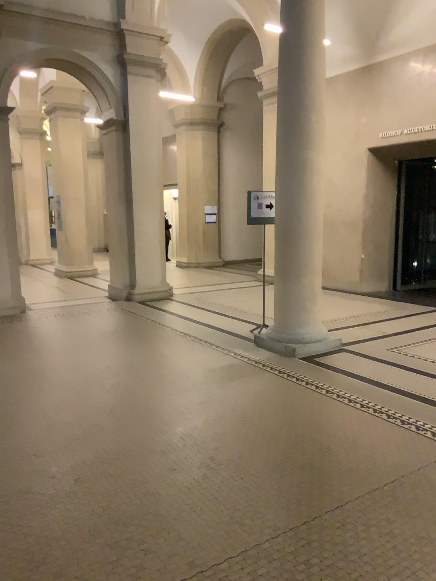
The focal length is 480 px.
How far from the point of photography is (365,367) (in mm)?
4695

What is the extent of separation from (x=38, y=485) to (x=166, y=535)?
876 millimetres

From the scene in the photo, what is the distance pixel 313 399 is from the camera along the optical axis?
3.94 meters

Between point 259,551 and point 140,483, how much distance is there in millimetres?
828

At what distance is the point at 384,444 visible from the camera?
316 cm

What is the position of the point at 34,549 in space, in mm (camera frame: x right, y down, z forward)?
(-846, 1227, 2232)

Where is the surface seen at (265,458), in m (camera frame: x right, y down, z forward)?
(0.30, 1.08, 3.00)

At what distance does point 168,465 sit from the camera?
9.61ft

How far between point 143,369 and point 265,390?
124 centimetres

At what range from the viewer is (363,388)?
4.18 meters

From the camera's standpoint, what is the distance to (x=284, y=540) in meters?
2.27

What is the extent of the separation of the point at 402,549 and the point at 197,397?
2.09 m

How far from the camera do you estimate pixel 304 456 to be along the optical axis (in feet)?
9.91

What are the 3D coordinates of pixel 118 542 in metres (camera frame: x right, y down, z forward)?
(-0.46, 1.21, 2.26)

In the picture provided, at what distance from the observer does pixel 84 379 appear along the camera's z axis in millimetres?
4402

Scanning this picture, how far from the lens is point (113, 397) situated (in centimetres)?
400
